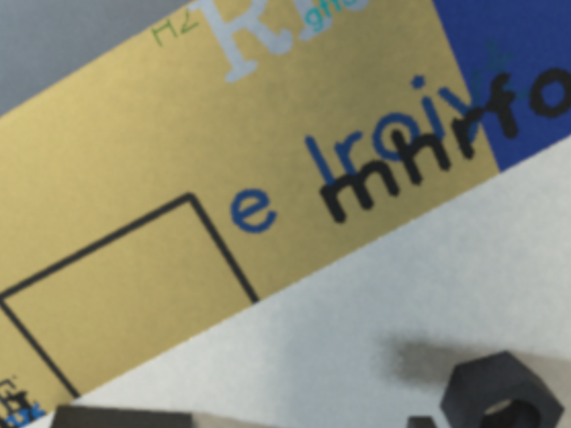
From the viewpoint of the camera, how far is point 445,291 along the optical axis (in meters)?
0.207

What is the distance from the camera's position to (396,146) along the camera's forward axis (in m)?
0.186

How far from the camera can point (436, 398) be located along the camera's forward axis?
0.225m

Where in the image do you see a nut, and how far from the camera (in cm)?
[506, 422], 22.4 cm

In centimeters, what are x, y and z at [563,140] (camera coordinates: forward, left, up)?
(19.1, -8.4, 2.2)

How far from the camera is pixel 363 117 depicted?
0.594 feet

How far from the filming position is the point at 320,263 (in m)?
0.198

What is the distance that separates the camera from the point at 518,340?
21.9 cm

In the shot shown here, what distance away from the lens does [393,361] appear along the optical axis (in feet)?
0.710

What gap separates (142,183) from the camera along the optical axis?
0.181 metres

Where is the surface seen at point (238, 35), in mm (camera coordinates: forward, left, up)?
(168, 14, 51)
